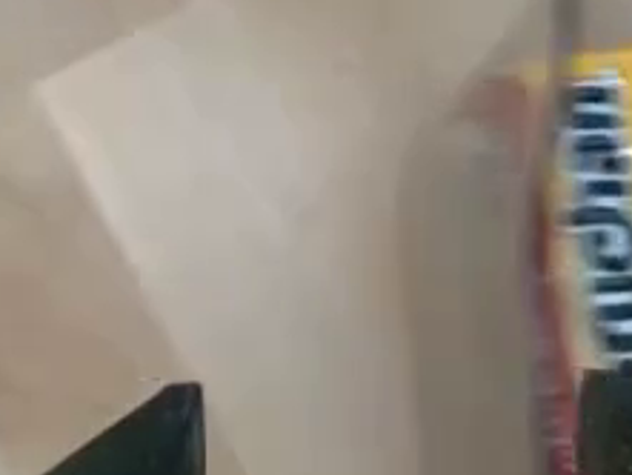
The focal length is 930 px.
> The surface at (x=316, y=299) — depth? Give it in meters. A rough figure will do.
0.23
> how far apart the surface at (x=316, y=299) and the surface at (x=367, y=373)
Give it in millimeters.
22
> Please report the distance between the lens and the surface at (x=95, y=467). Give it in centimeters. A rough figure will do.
8
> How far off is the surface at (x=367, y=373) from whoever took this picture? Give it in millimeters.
231
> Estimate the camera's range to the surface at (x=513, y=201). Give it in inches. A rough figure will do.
10
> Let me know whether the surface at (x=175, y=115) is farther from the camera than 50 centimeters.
No
